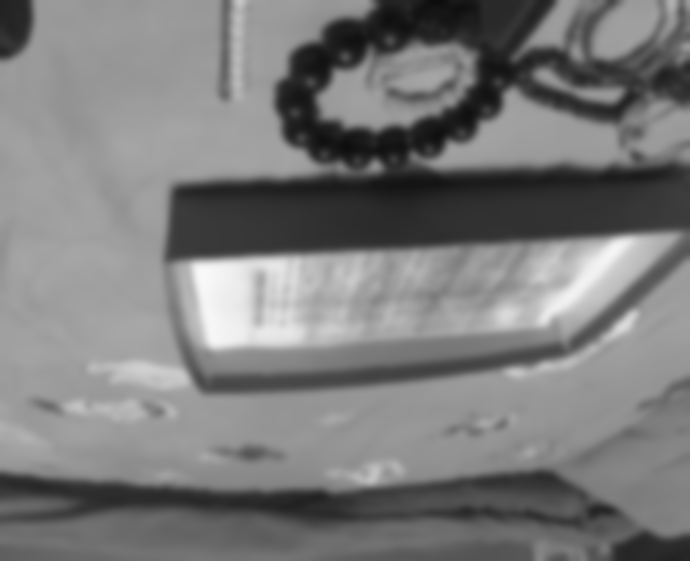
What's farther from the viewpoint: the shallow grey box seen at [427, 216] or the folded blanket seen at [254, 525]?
folded blanket
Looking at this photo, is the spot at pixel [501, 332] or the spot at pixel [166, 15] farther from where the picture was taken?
spot at pixel [501, 332]
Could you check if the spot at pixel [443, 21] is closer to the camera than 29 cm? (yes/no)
Yes.
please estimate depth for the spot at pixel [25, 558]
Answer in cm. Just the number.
184.2
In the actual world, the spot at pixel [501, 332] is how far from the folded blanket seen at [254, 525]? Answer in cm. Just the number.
89.6
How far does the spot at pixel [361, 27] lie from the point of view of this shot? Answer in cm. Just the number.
16.8
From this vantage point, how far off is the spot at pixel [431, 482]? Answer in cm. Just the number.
120.1
